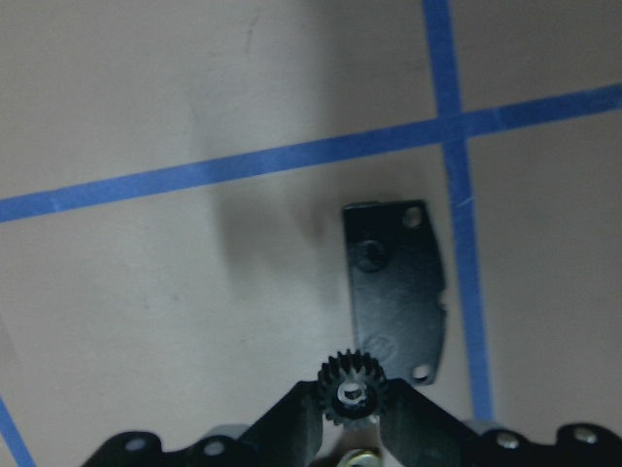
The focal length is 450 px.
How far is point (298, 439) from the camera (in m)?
0.116
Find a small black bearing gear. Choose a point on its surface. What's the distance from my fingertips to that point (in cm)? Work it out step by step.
Where the fingertips would meet: at (348, 397), depth ≈ 16.0 cm
Small black bearing gear: at (353, 381), depth ≈ 14.3 cm
Forward = object depth - fingertip depth = 14.3 - 16.0 = -1.7 cm
Right of the fingertips ≈ 0.0 cm
Down from the fingertips ≈ -1.1 cm
Distance = √(forward² + right² + down²) = √((-1.7)² + 0.0² + (-1.1)²) = 2.0 cm
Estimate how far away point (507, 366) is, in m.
0.215
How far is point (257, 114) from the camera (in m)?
0.181
